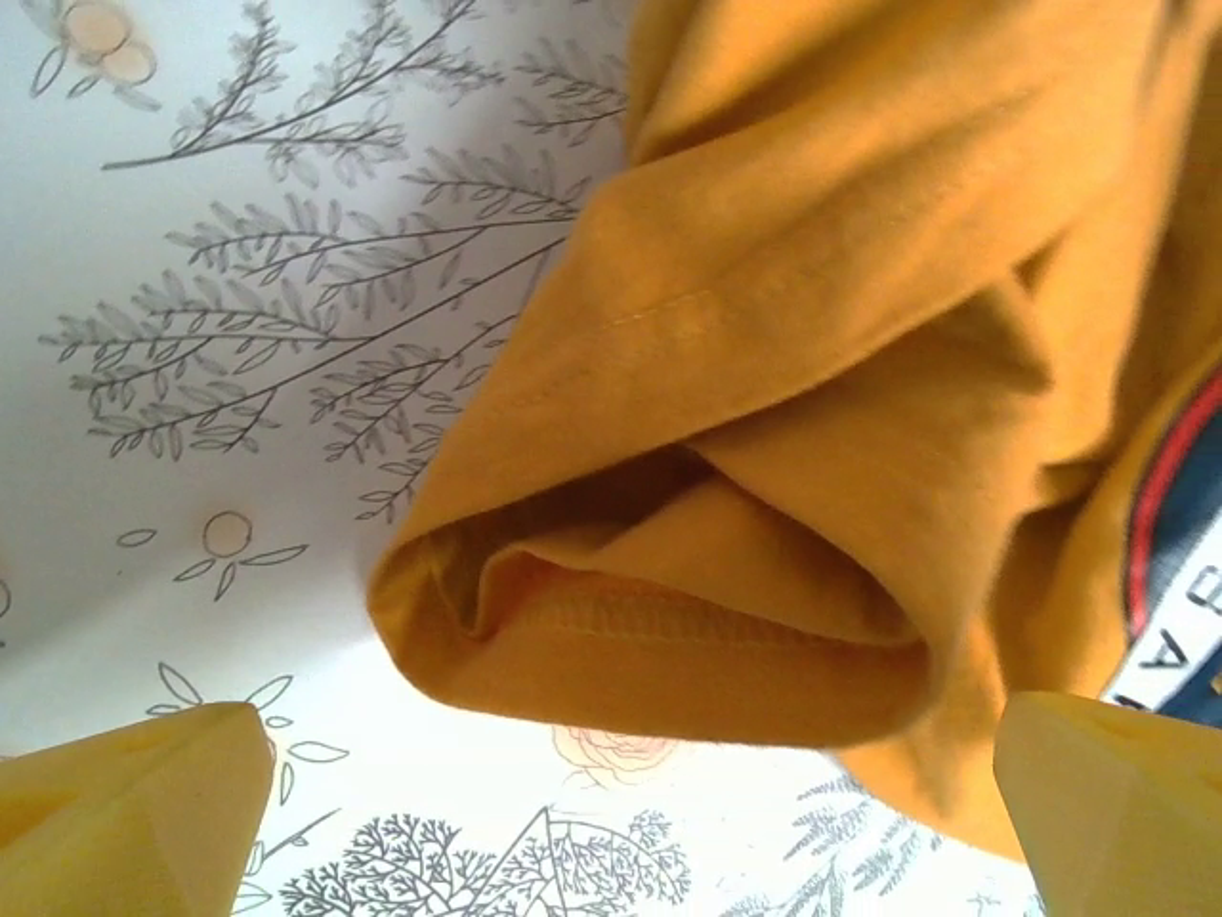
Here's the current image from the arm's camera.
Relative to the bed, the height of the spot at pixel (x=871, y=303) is 0.068 m.
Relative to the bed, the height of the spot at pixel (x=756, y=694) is 0.051 m.
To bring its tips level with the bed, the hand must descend 0.064 m.
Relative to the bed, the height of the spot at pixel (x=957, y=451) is 0.068 m.
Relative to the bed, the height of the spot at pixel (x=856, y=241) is 0.068 m.
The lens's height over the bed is 0.153 m.
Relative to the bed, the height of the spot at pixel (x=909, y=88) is 0.073 m.
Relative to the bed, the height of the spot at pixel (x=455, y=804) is 0.000 m.
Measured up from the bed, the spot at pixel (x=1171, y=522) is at 0.057 m.
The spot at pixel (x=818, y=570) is 0.054 m above the bed.
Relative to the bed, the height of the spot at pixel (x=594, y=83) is 0.000 m.
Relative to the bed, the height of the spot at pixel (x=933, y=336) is 0.062 m.
